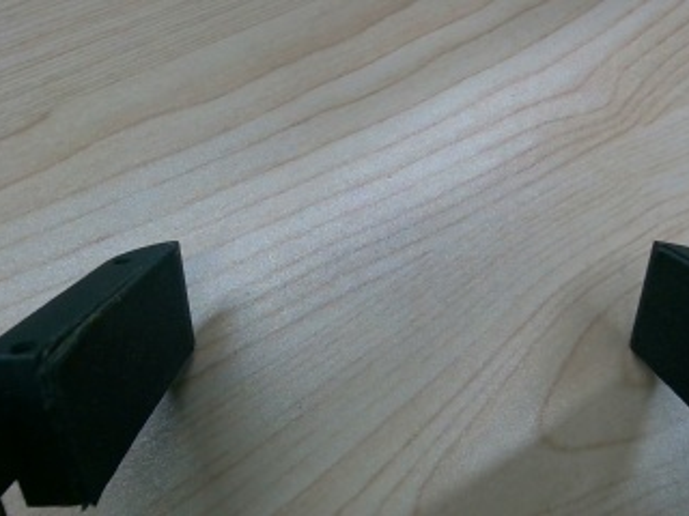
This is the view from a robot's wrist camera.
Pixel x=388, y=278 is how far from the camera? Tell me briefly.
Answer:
Pixel x=388, y=278 sits 11.7 centimetres from the camera.
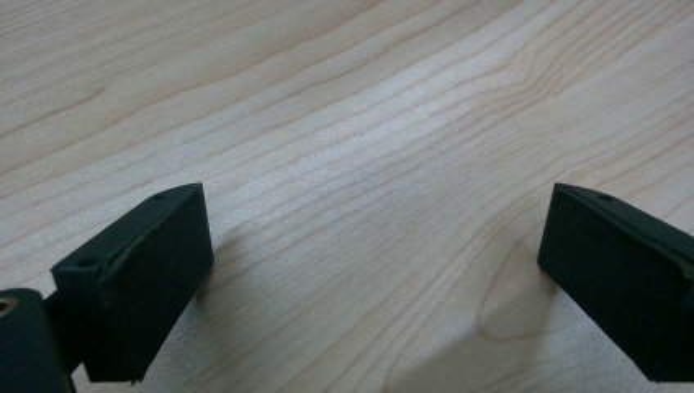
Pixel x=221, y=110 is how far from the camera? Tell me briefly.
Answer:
Pixel x=221, y=110 sits 13.6 centimetres from the camera.
